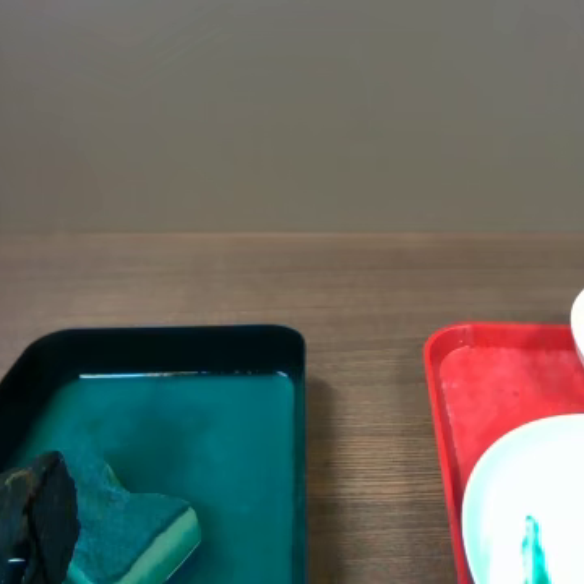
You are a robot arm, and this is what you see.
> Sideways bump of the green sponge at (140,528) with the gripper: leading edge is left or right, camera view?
left
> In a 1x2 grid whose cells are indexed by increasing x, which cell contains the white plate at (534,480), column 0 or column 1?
column 1
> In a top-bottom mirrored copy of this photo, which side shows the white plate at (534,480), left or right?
right
